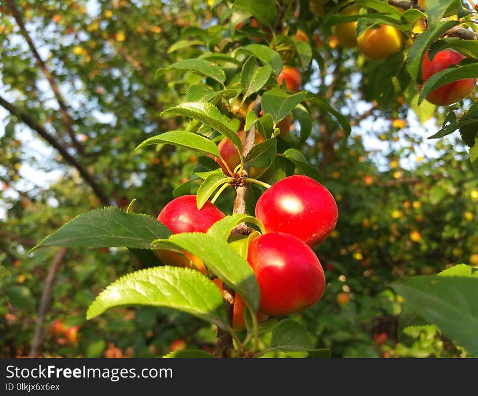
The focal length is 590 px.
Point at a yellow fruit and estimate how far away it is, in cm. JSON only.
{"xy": [380, 42], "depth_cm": 35.3}
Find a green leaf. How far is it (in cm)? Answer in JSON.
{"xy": [164, 294], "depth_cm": 18.5}
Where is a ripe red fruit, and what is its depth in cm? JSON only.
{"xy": [298, 209], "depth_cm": 22.9}
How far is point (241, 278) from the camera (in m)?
0.190
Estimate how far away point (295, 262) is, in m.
0.204
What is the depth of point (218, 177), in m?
0.242
